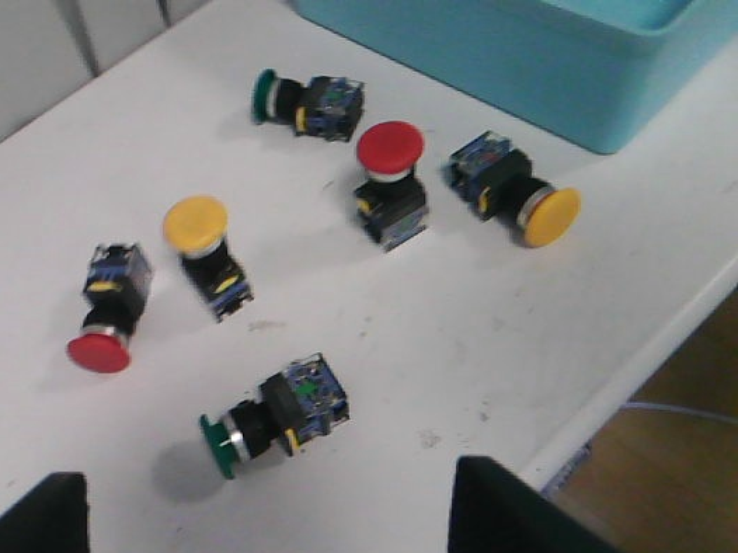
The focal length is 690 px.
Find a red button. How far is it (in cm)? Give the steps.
Pixel: (390, 146)
Opposite edges: (357, 148), (423, 148)
Apparent span = 423 - 357 = 66 px
True span ≈ 3.7 cm
Depth = focal length * true span / apparent span = 690 * 3.7 / 66 = 38.7 cm
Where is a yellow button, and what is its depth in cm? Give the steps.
Pixel: (197, 221)
Opposite edges: (165, 238), (224, 208)
Apparent span = sqrt((224 - 165)^2 + (238 - 208)^2) = 66 px
True span ≈ 3.8 cm
Depth = focal length * true span / apparent span = 690 * 3.8 / 66 = 39.7 cm
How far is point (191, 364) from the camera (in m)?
0.42
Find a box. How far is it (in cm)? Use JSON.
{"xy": [587, 69], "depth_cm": 40.5}
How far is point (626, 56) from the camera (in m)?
0.38
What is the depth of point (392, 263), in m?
0.44
